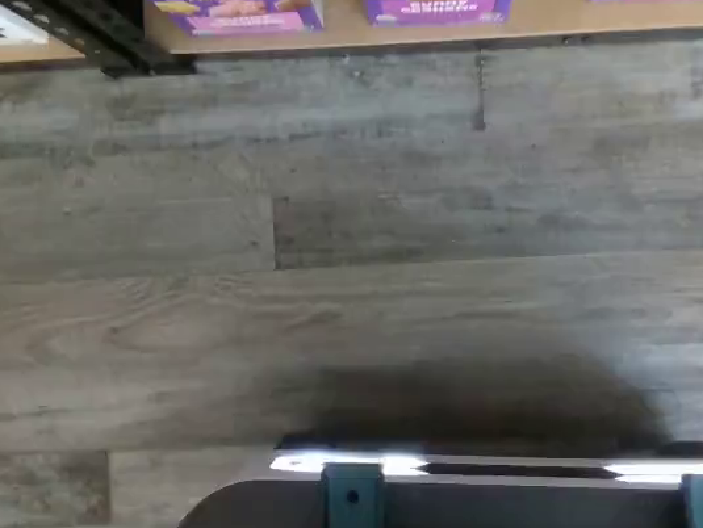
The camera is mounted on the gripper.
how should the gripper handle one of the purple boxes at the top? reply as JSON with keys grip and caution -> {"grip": "light, even pressure on opposite sides", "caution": "avoid crushing the box or knocking its neighbour"}
From the camera, how far is pixel column 279, row 128 (cm)? Roughly is fine. Don't use digits. -> eighty-nine centimetres
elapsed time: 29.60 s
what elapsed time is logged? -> 29.60 s
So how far away from us is pixel column 606, row 176 in this picture (cm)? Roughly is fine. Don't use digits. -> eighty-five centimetres
depth of the grey plank floor seen at column 358, row 262
Give it in cm. Roughly is fine. Don't use digits. -> eighty-eight centimetres
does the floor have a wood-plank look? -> yes, it does
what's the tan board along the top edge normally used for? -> It's a shelf for holding and displaying items.
